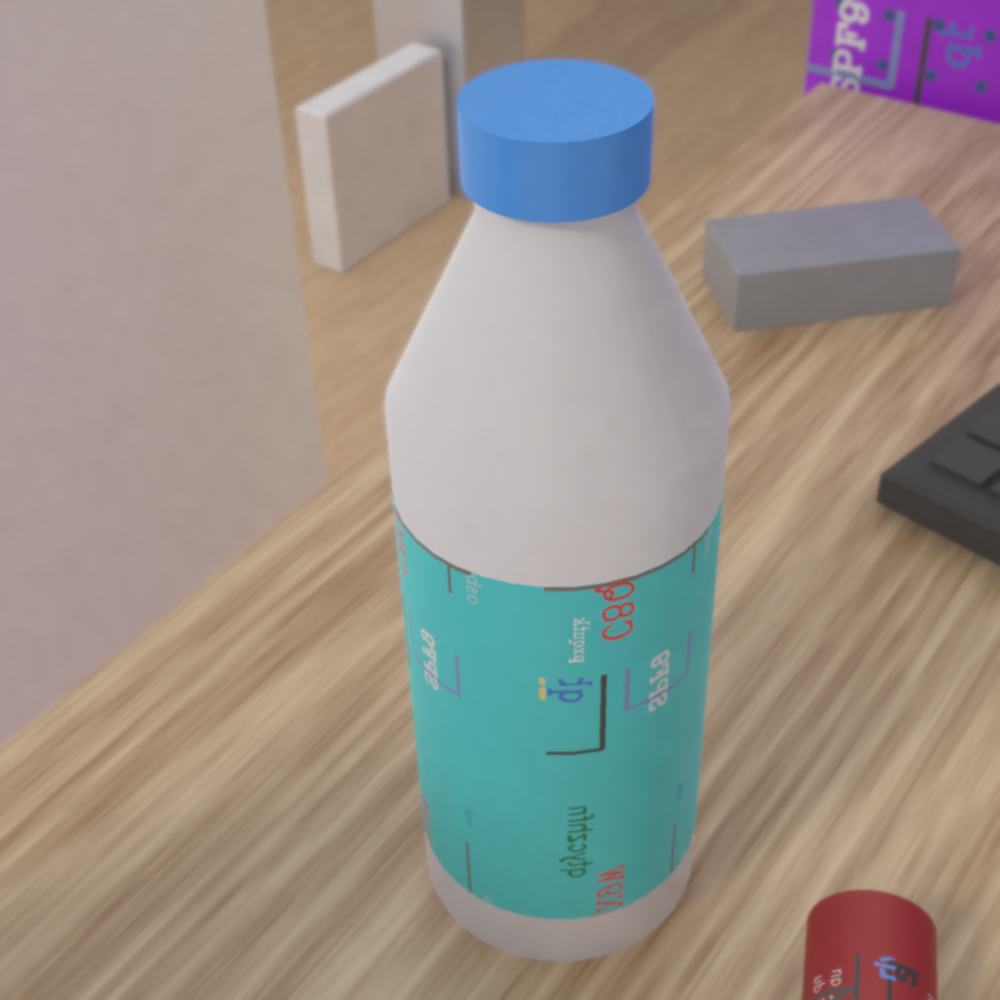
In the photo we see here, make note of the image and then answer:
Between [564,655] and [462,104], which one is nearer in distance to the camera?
[462,104]

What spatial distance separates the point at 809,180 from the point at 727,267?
110 mm

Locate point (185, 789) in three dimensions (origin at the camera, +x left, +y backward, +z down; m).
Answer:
(0.075, -0.358, 0.069)

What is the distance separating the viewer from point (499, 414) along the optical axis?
237 millimetres

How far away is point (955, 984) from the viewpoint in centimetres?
31.1

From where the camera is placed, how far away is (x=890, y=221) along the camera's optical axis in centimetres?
51.5

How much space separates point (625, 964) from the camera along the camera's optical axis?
31.7 cm

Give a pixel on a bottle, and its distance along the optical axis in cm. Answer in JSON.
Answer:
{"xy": [558, 526], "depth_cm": 24.2}

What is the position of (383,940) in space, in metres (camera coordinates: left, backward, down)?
(0.025, -0.323, 0.095)

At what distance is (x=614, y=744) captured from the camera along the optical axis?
0.28 meters

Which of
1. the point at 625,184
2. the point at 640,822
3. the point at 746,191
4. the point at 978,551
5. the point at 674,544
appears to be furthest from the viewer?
the point at 746,191

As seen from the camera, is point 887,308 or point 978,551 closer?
point 978,551

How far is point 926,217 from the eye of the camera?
516 mm

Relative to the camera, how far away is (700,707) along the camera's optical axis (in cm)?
29.4

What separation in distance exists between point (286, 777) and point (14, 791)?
0.07m

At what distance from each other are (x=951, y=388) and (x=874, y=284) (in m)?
0.05

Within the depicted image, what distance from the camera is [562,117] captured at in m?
0.22

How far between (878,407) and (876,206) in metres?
0.09
